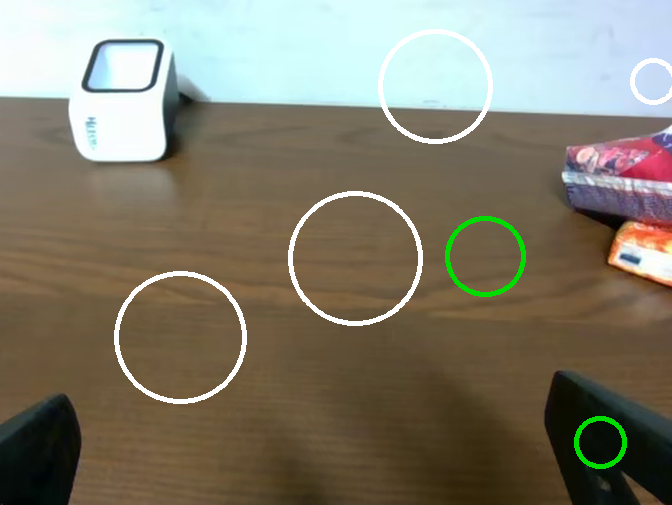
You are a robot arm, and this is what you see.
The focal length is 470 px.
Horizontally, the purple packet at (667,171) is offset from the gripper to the right.
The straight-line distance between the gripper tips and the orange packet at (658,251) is 33.3 centimeters.
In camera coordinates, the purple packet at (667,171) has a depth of 30.4 centimeters.
